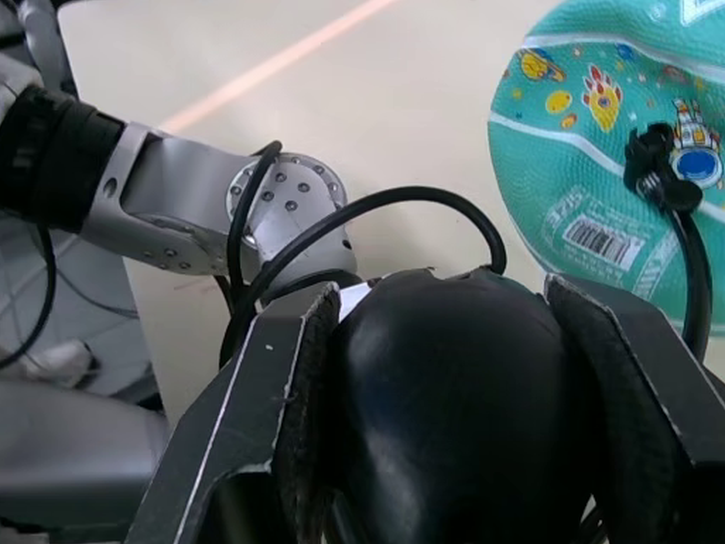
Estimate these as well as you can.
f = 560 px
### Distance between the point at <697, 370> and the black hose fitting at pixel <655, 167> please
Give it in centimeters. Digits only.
17.7

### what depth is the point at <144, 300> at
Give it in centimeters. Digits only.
32.9

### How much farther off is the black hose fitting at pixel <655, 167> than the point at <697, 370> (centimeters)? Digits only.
15.0

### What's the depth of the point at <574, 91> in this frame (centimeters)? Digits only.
24.9

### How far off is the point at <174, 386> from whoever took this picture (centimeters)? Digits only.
28.6

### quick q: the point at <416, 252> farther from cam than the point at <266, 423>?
yes

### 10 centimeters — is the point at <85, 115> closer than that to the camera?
no

